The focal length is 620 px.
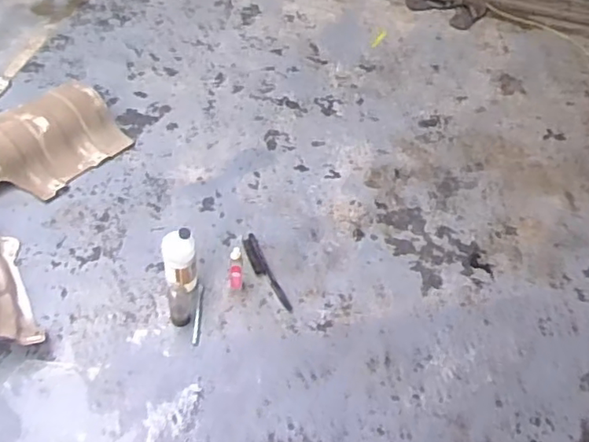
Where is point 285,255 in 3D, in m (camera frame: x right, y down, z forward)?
(-0.027, 0.098, 1.761)

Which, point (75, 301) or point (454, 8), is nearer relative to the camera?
point (75, 301)

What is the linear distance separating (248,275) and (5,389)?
2.142ft

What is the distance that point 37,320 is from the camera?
1555 millimetres

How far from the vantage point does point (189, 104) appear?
2.141 metres

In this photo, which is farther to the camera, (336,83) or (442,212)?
(336,83)

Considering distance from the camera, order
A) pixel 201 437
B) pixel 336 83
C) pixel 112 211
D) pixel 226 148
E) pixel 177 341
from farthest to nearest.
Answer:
pixel 336 83, pixel 226 148, pixel 112 211, pixel 177 341, pixel 201 437

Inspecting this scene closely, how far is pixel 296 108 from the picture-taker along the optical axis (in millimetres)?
2168

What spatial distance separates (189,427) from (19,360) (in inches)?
17.85

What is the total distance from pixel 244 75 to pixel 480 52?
3.075 feet

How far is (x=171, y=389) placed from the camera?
1481mm

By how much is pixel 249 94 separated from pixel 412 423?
127.7cm

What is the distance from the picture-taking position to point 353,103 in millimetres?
2202

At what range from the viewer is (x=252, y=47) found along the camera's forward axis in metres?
2.375

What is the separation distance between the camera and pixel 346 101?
7.236ft

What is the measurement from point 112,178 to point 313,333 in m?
0.800

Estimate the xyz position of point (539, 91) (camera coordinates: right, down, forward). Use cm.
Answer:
(90.4, -47.6, 227.5)

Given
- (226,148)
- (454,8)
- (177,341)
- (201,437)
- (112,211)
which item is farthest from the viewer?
(454,8)

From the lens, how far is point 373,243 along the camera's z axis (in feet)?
5.951

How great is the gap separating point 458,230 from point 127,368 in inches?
40.31

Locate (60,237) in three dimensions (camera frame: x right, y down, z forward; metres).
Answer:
(-0.668, 0.048, 1.759)

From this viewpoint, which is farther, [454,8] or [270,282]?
[454,8]

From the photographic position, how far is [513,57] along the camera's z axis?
2393 millimetres
